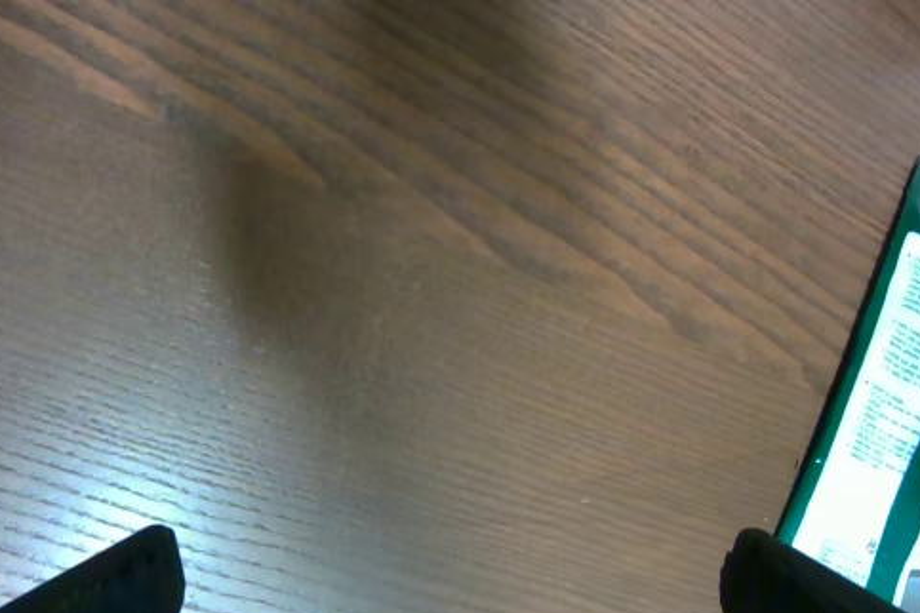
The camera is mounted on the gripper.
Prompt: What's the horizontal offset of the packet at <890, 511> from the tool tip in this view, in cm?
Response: 22.6 centimeters right.

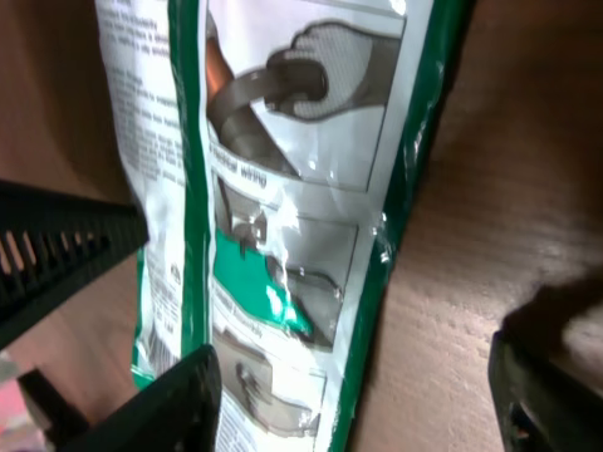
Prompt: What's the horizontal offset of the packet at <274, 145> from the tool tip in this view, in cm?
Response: 1.7 centimeters left.

